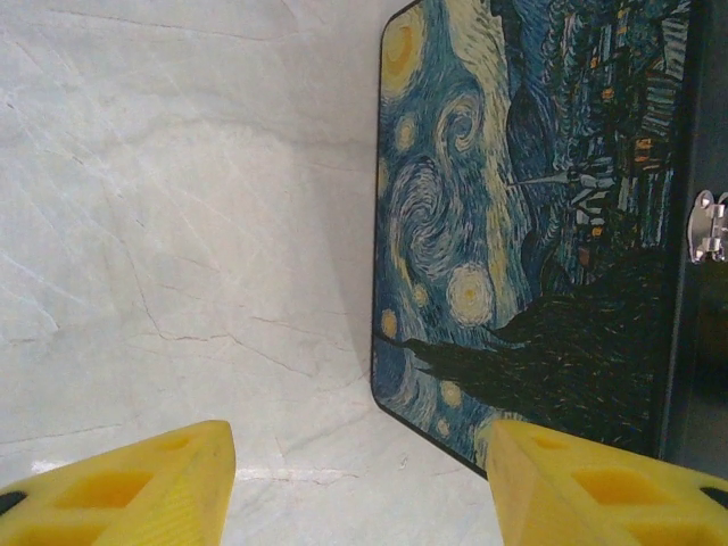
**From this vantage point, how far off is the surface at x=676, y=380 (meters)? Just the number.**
0.138

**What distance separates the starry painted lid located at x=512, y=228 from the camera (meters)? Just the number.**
0.188

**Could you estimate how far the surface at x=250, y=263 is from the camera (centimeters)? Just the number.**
25.6

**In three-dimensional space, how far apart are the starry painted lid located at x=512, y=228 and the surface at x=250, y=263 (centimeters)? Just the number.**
14.4

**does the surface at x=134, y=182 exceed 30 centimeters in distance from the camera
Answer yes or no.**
No.

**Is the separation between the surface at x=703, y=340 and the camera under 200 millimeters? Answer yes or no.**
Yes.

